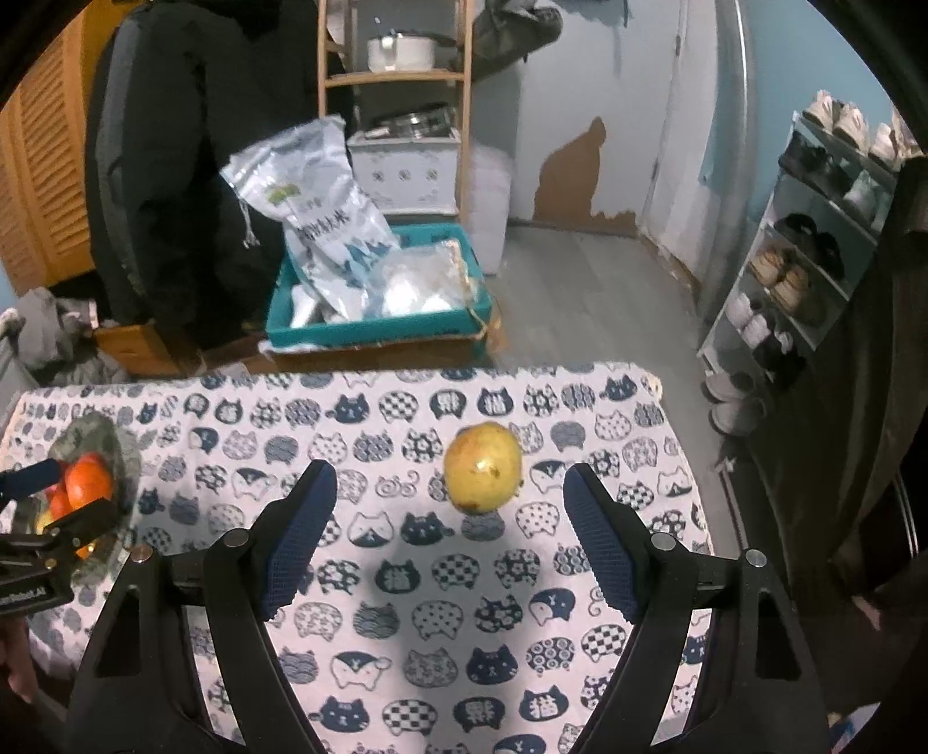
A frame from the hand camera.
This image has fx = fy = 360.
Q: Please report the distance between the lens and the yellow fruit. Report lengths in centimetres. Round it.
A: About 29 centimeters.
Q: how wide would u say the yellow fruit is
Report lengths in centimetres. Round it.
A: Roughly 7 centimeters.
